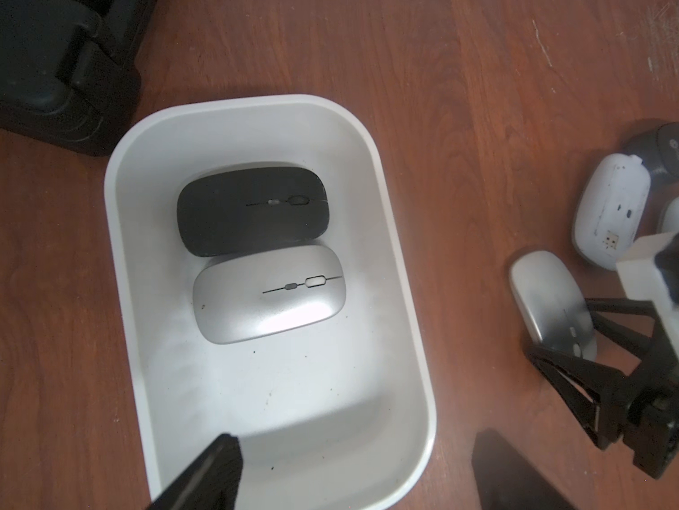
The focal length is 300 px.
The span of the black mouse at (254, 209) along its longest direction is 10.9 centimetres.
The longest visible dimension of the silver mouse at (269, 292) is 10.7 centimetres.
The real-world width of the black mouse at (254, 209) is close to 5.8 centimetres.
